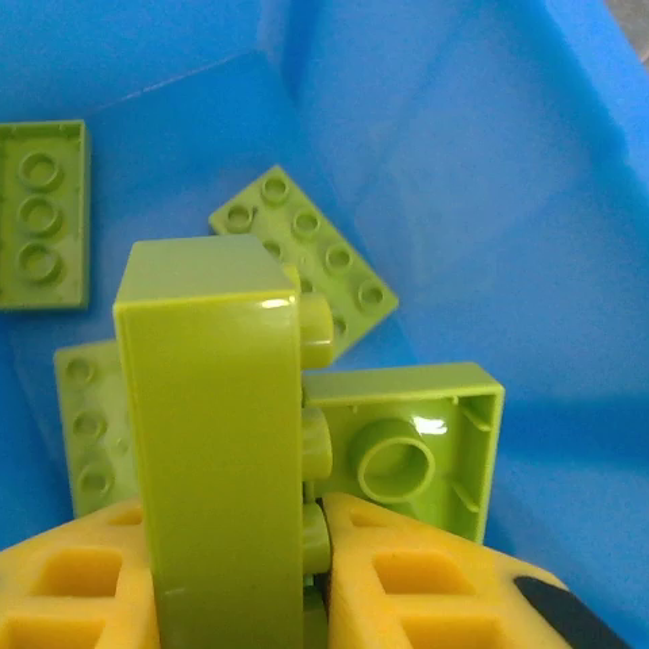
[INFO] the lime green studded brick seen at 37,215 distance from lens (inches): 6.9
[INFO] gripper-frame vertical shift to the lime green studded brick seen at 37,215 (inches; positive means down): -1.1
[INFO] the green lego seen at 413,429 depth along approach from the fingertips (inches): 0.2
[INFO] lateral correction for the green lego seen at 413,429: right
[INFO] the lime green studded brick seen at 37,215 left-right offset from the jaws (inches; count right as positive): -2.8
